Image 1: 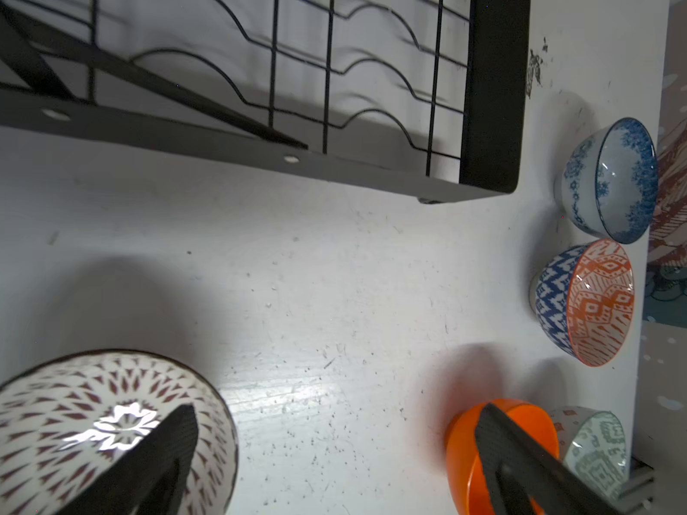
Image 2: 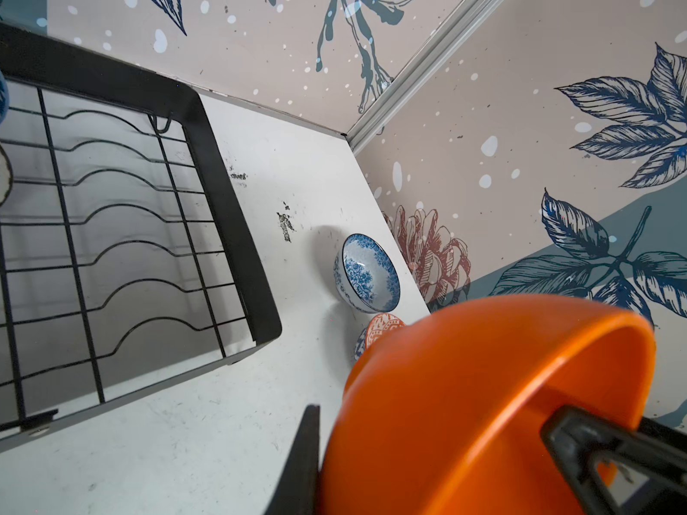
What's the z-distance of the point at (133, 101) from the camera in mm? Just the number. 305
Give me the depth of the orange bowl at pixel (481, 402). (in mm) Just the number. 49
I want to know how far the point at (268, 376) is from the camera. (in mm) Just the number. 309
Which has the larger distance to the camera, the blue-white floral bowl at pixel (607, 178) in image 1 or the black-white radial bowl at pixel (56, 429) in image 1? blue-white floral bowl
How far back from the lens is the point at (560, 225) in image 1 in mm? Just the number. 349
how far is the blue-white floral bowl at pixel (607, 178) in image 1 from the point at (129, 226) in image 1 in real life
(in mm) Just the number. 476
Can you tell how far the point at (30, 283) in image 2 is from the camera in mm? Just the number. 198
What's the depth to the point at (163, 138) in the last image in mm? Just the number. 323
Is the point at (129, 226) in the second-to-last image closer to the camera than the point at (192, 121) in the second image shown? Yes
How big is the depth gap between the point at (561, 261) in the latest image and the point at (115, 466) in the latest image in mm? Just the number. 306
